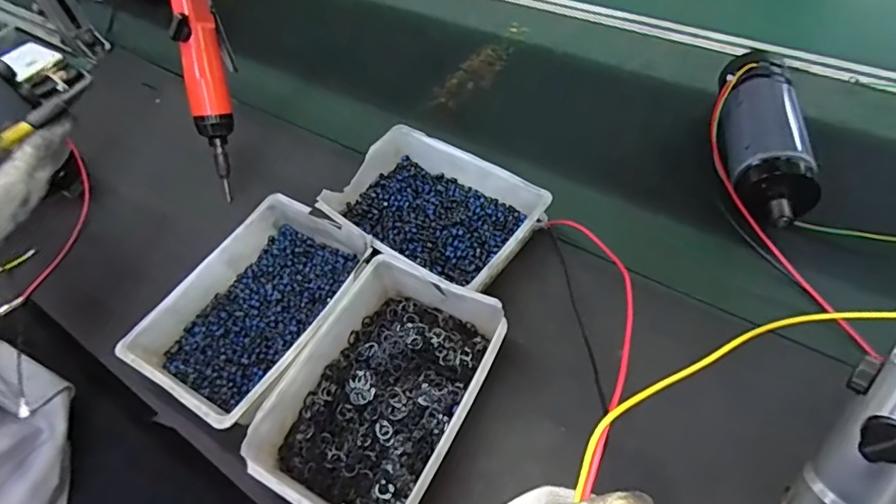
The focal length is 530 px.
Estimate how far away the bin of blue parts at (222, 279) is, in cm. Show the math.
Endpoints: (308, 208), (169, 393)
Real size ≈ 21.5 cm
Size in pixels = √((308 - 169)² + (393 - 208)²) = 231 px
Distance = focal length · real size / size in pixels = 530 · 21.5 / 231 = 49.3 cm
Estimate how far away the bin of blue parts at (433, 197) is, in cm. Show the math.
Endpoints: (322, 190), (498, 275)
Real size ≈ 20.0 cm
Size in pixels = √((498 - 322)² + (275 - 190)²) = 195 px
Distance = focal length · real size / size in pixels = 530 · 20.0 / 195 = 54.4 cm
